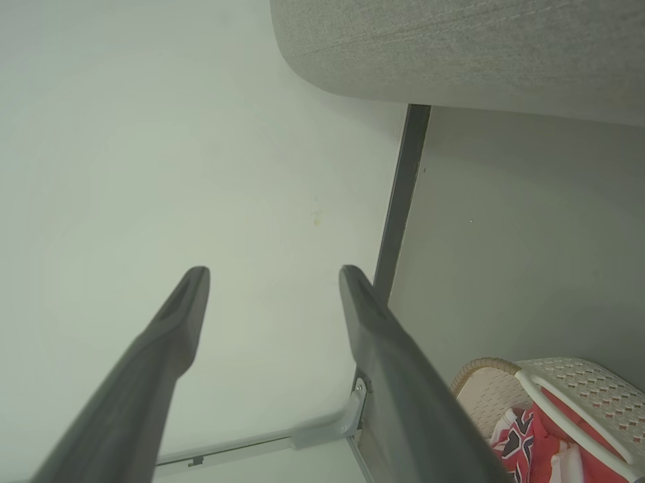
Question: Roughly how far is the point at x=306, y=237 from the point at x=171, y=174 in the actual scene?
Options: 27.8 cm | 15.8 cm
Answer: 27.8 cm

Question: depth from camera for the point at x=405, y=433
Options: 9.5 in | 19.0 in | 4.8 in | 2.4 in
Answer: 2.4 in

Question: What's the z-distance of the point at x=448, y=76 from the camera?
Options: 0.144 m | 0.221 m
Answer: 0.221 m

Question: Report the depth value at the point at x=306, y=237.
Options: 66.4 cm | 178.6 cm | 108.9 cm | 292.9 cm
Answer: 66.4 cm

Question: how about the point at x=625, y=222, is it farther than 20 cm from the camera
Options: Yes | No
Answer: Yes

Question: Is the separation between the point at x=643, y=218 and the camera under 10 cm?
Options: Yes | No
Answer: No

